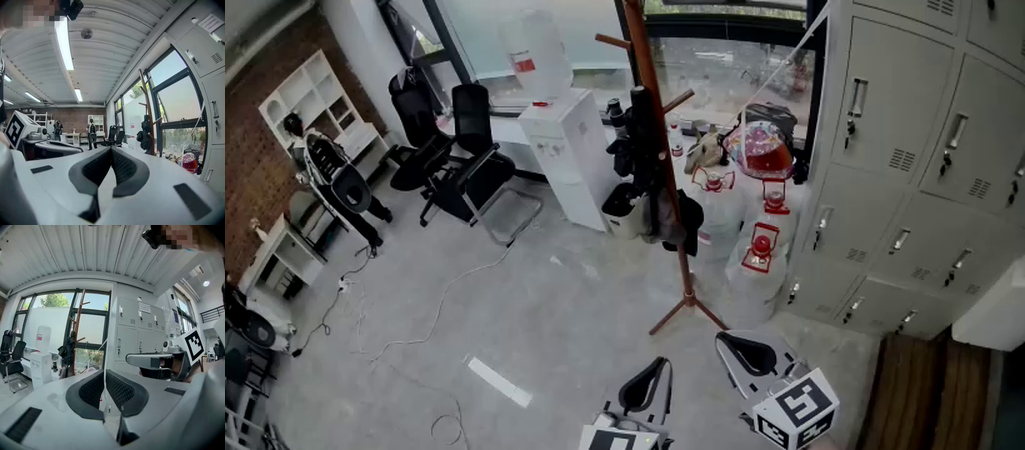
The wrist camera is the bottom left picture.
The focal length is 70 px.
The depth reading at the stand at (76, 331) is 54.5 centimeters.
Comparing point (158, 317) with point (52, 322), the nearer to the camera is point (158, 317).
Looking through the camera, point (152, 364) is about 12.4 centimeters away.
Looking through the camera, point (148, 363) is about 12.9 centimeters away.
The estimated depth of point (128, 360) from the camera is 15.7 centimeters.
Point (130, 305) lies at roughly 89.0 centimeters from the camera.
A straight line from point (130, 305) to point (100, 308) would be 93.4 centimeters long.
